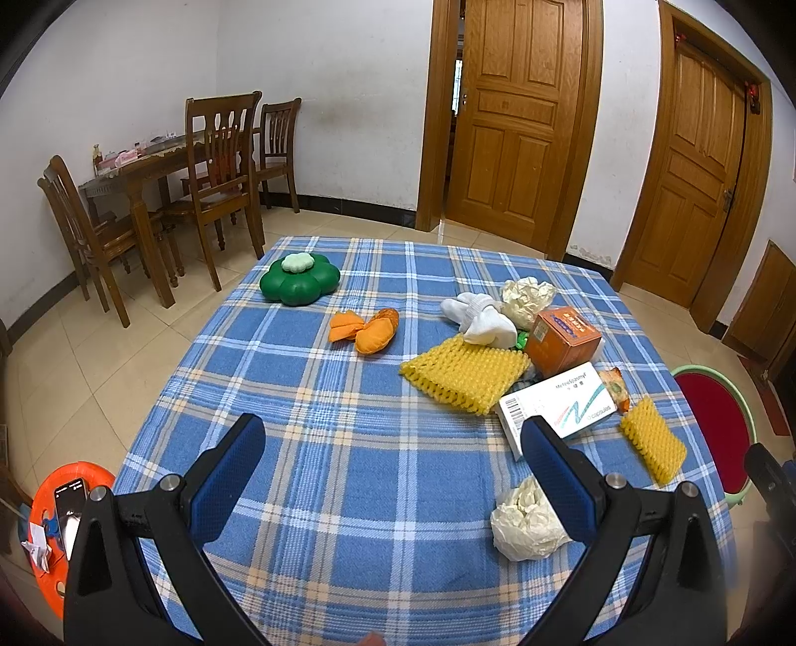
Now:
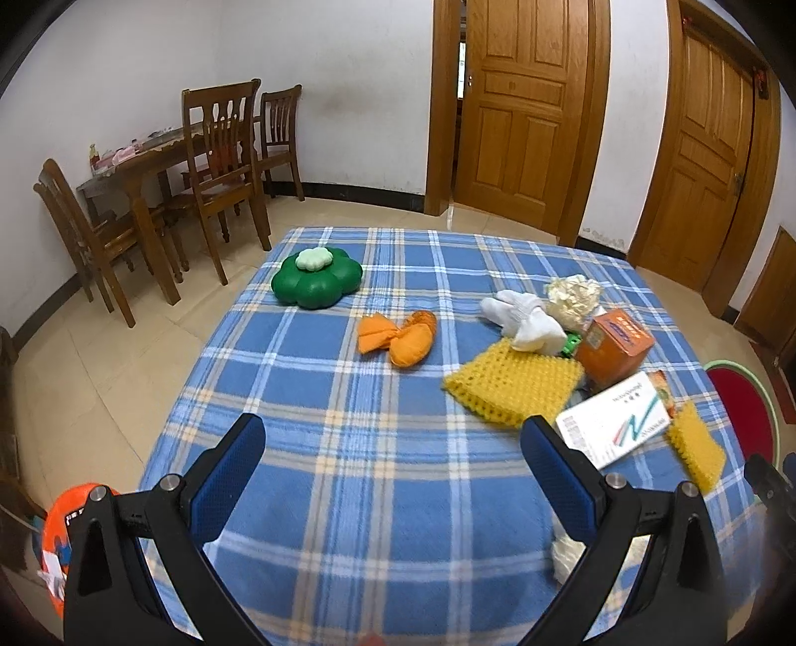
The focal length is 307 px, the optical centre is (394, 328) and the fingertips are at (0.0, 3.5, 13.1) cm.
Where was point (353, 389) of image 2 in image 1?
[322, 372]
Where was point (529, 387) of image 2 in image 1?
[475, 373]
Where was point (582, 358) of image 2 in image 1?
[530, 351]
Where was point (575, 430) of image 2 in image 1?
[518, 411]
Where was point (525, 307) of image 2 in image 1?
[478, 305]
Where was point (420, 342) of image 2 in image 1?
[382, 333]
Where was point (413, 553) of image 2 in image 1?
[362, 511]
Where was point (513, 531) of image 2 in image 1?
[455, 500]
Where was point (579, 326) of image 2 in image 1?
[532, 324]
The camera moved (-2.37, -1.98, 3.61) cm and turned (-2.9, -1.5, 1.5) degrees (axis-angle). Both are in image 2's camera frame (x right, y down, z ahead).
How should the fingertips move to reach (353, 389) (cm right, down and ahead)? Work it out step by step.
Same point in image 1: (322, 372)
Lens distortion: small
With the camera's turn undone = (322, 372) rotated by (2.9, 1.5, -1.5) degrees = (332, 358)
Disparity in y = 358 − 389 = -31 px
Pixels from centre = 358 − 328 = 30 px
Depth = (focal length × move down − pixels from centre × move ahead) / disparity = (307 × (-1.98) − 30 × 3.61) / (-31) = (-607.86 − 108.3) / (-31) = -716.16 / (-31) = 23.1 cm
Right of the camera = (x − centre x) × depth / focal length = (353 − 394) × 23.1 / 307 = -3.1 cm
Down from the camera = (y − centre y) × depth / focal length = (389 − 328) × 23.1 / 307 = 4.6 cm
From the fingertips = (right, down, depth) − fingertips = (-3.1, 4.6, 23.1) − (0.0, 3.5, 13.1) = (-3.1, 1.1, 10.0) cm
Would closing now pinch that exact spot? no
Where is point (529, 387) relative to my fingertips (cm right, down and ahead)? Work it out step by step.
Same point in image 1: (475, 373)
Lens distortion: too large to triangulate
Depth ≈ 19.4 cm
Right of the camera ≈ 9.3 cm
Down from the camera ≈ 4.0 cm
From the fingertips = (right, down, depth) − fingertips = (9.3, 4.0, 19.4) − (0.0, 3.5, 13.1) = (9.3, 0.5, 6.3) cm
Would closing now pinch that exact spot? no
